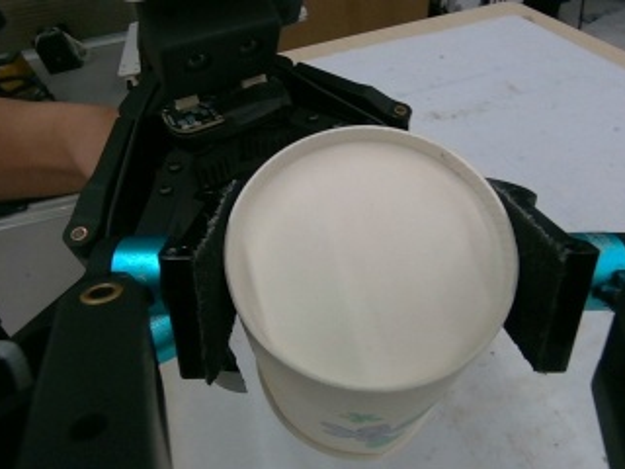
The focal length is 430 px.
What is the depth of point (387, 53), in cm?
52.6
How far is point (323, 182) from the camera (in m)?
0.087
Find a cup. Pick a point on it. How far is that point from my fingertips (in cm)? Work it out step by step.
Where the fingertips would meet: at (359, 258), depth ≈ 11.2 cm
Cup: at (374, 258), depth ≈ 8.0 cm
Forward = object depth − fingertip depth = 8.0 − 11.2 = -3.2 cm
Right of the fingertips ≈ 0.0 cm
Down from the fingertips ≈ -0.2 cm
Straight-line distance = √(forward² + right² + down²) = √((-3.2)² + 0.0² + (-0.2)²) = 3.2 cm
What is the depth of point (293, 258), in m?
0.081
